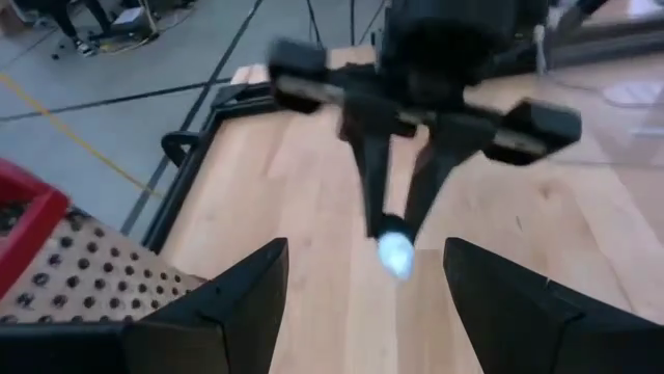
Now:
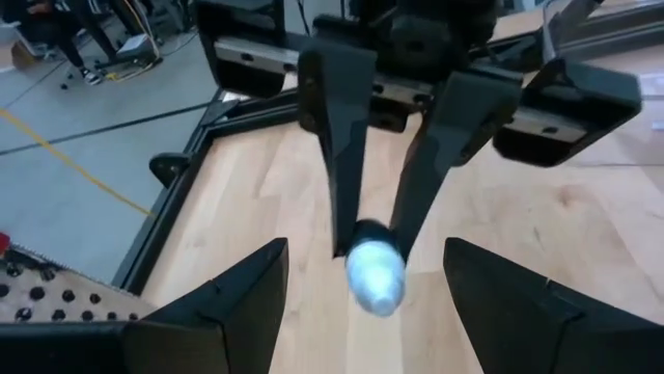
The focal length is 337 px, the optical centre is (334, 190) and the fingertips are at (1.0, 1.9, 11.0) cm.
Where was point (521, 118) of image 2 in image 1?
[501, 136]
